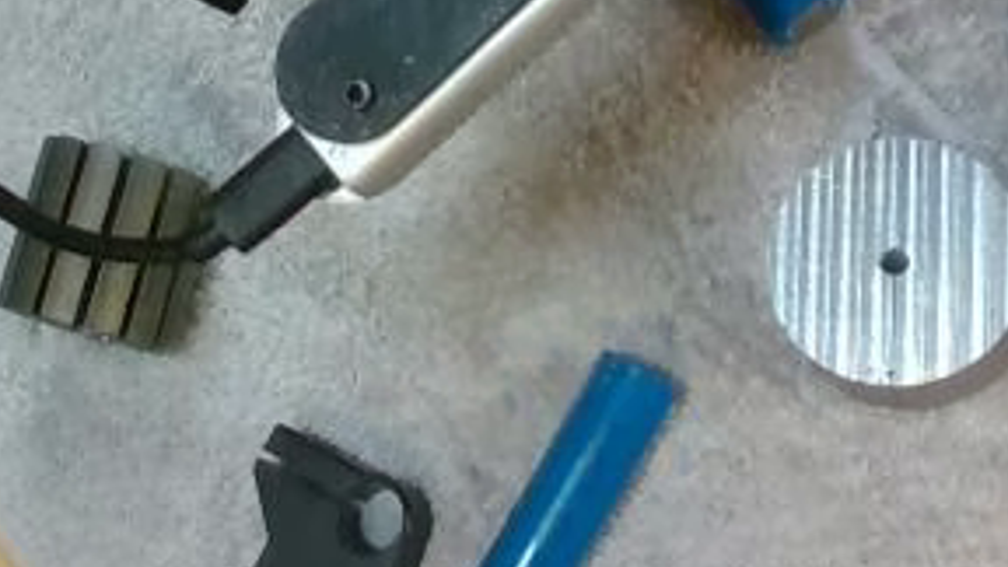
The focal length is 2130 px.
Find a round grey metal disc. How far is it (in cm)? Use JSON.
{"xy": [901, 243], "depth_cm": 41.3}
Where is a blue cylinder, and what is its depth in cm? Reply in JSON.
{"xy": [596, 453], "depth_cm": 44.1}
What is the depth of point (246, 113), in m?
0.499
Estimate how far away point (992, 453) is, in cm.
42.6
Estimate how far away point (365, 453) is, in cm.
47.3
